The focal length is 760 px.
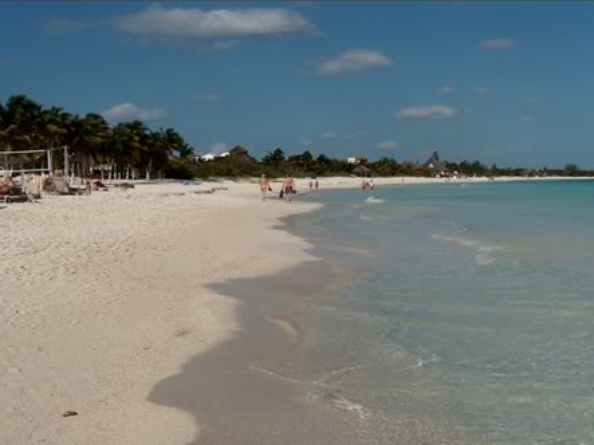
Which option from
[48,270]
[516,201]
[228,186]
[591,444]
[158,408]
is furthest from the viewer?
[228,186]

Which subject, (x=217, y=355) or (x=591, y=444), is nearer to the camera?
(x=591, y=444)

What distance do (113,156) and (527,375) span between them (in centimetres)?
6510

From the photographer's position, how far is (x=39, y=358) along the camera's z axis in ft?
25.1

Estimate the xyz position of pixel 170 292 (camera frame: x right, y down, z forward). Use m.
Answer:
(-1.87, 1.06, 11.72)

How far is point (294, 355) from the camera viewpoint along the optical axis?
824 centimetres

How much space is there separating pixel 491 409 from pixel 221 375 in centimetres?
262

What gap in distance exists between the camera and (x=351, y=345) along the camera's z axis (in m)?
8.65

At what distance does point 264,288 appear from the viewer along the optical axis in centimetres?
1259

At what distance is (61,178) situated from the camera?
36715 millimetres

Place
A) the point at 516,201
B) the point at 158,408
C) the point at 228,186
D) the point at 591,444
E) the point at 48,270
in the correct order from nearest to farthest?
1. the point at 591,444
2. the point at 158,408
3. the point at 48,270
4. the point at 516,201
5. the point at 228,186

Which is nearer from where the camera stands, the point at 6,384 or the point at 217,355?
the point at 6,384

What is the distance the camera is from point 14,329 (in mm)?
8682

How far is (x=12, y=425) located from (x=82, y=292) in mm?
5431

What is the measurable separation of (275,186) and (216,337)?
69.7 m

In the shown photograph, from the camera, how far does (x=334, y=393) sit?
685cm

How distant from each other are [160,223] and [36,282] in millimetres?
12734

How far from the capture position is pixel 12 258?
13.8 metres

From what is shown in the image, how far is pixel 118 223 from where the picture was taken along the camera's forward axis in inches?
907

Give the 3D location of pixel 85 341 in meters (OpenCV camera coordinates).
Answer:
(-2.24, 1.27, 8.41)

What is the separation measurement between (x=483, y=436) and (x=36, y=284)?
7709mm

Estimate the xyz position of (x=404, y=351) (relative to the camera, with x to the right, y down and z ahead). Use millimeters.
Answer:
(1177, 1425, 8279)

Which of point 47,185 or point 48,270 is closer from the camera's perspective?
point 48,270
